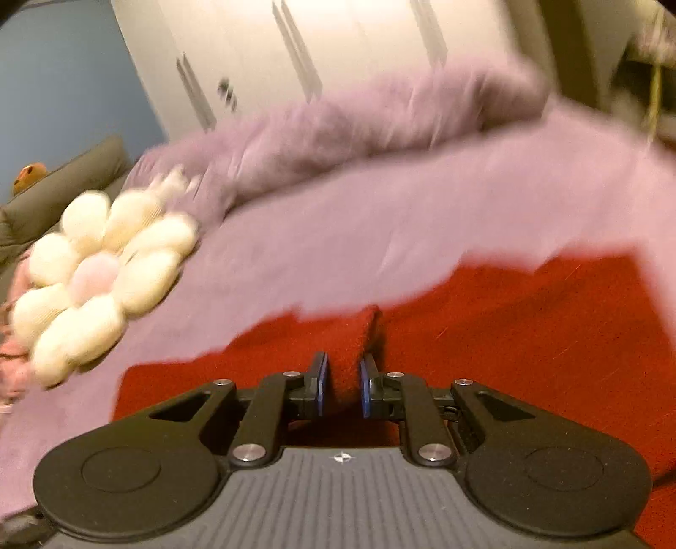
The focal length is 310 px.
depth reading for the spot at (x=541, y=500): 3.7 cm.
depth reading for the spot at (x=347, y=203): 53.3 cm.
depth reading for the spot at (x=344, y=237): 43.5 cm.
